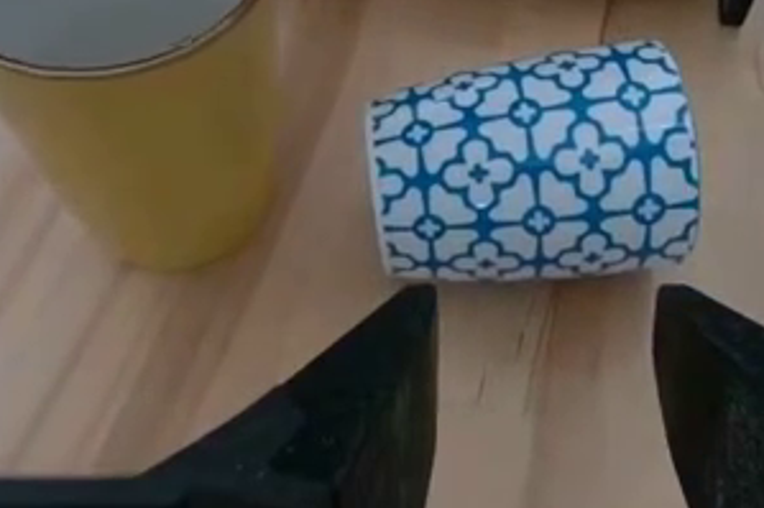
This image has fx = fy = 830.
Judging by the image, how wide do you think the patterned mug at [540, 159] is (centimeters)? Round it. Just the number. Answer: 8
How long is the patterned mug at [540, 159] (centimeters)? Round it. Just the number. Answer: 11
Quick one: depth of the patterned mug at [540, 159] (centimeters)? Round it. Just the number. Answer: 26
